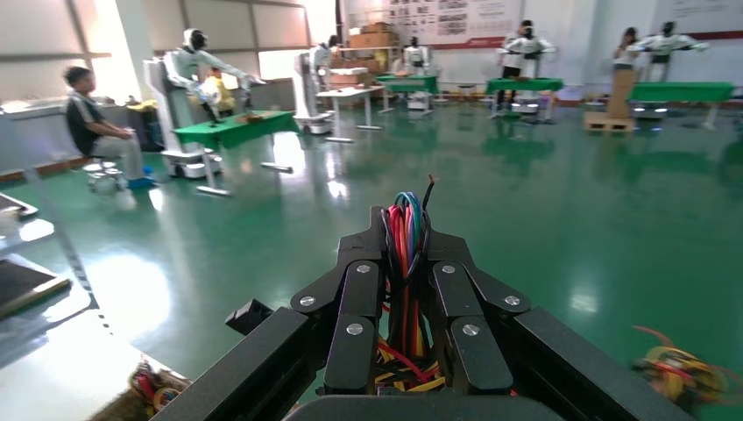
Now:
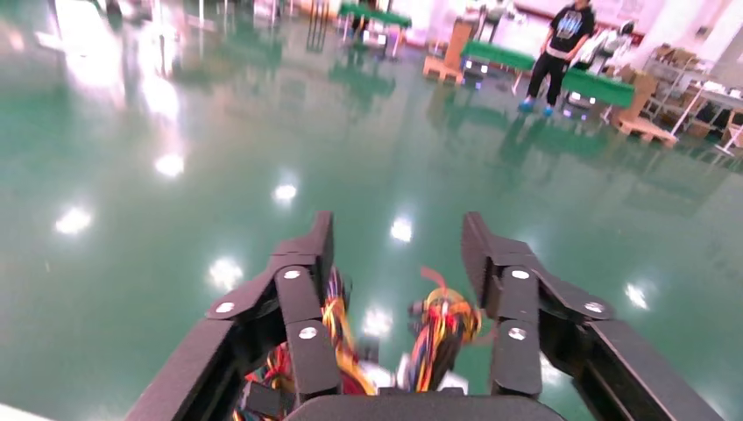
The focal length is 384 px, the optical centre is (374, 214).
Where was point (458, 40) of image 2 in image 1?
[622, 87]
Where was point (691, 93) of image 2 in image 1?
out of view
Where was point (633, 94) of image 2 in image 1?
out of view
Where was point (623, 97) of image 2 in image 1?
out of view
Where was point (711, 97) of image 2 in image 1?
out of view
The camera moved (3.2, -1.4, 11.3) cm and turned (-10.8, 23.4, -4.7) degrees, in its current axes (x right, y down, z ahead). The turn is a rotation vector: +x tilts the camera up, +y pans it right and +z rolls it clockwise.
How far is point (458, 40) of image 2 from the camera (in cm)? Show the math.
In image 1: (622, 87)
Lens distortion: small
Corrected for the turn = (622, 87) rotated by (10.8, -23.4, 4.7) degrees = (458, 42)
Parallax in y = 42 - 40 = 2 px, too small to triangulate
Depth: about 536.7 cm
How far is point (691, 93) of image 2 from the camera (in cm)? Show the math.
In image 1: out of view, so can't triangulate
Depth: about 582.3 cm
